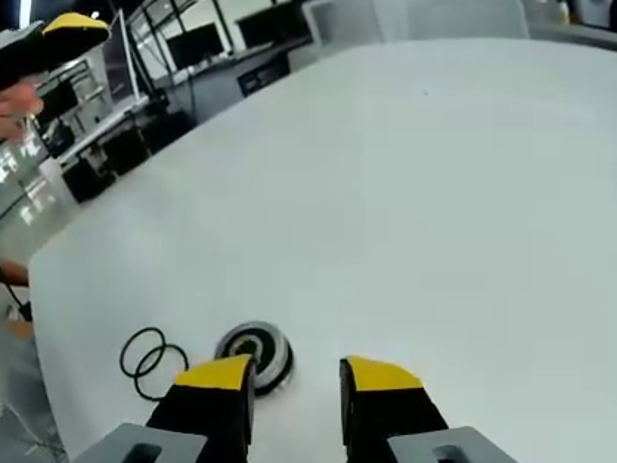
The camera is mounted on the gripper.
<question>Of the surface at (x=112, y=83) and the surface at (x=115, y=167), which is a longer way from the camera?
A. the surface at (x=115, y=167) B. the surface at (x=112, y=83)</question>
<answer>A</answer>
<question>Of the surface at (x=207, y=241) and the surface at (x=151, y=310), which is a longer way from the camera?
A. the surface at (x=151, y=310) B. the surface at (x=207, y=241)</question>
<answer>B</answer>
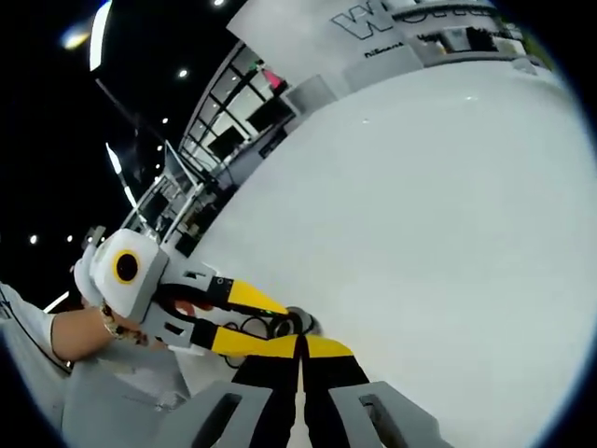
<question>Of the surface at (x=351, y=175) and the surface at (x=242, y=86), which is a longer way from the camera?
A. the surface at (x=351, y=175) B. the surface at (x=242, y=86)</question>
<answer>B</answer>
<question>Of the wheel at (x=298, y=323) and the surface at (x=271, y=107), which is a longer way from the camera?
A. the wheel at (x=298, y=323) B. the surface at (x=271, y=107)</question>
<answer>B</answer>
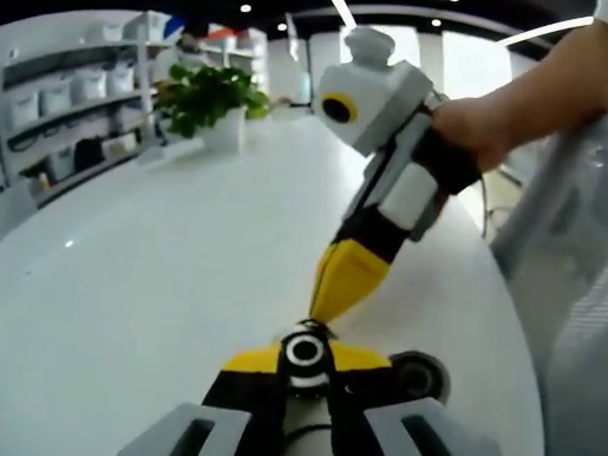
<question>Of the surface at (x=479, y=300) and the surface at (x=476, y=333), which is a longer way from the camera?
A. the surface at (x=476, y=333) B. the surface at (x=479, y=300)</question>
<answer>B</answer>
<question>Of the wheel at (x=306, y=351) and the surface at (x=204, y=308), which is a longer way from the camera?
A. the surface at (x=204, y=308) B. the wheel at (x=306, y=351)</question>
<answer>A</answer>
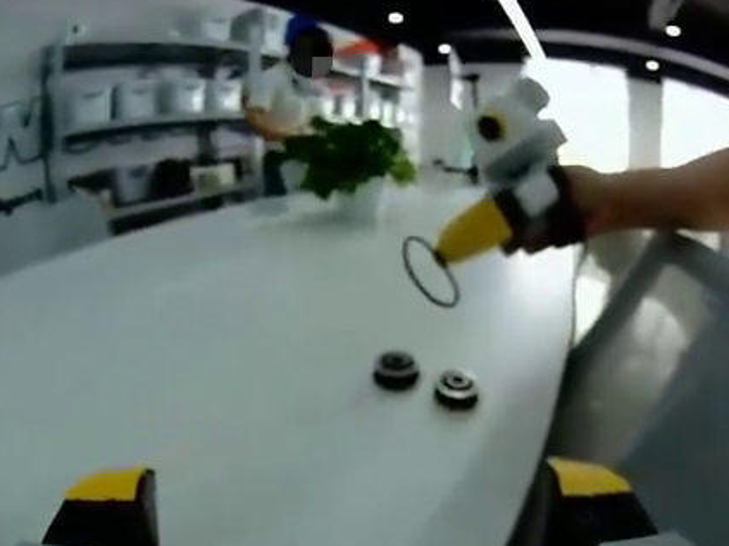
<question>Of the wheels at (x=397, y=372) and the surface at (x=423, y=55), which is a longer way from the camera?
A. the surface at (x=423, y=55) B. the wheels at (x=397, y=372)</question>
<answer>A</answer>
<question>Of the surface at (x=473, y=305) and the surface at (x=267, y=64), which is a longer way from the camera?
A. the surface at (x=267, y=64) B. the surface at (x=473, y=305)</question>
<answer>A</answer>
